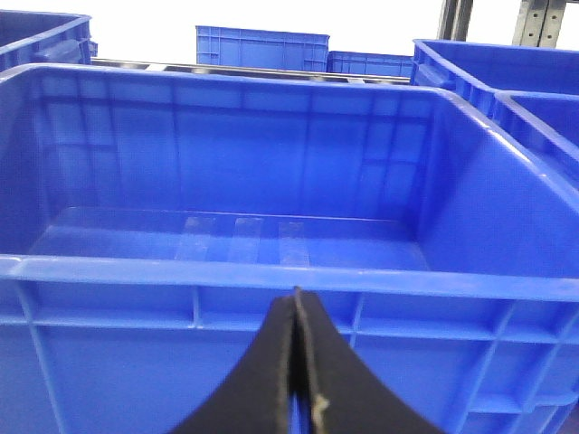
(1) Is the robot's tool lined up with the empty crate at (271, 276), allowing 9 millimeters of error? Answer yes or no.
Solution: no
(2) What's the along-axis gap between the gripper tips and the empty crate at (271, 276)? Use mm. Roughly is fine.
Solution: I'd say 60 millimeters.
